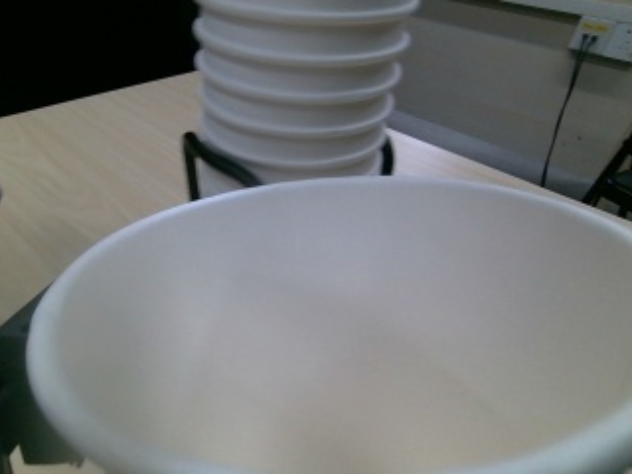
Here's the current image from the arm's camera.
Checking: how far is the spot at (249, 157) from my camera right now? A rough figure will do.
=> Around 7 in
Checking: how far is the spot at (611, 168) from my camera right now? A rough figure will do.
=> Around 43 in
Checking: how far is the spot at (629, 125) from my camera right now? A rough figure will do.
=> Around 52 in
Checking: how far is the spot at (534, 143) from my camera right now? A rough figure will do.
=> Around 59 in
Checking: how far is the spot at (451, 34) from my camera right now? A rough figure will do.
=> Around 59 in
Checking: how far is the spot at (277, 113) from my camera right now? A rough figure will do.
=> Around 6 in
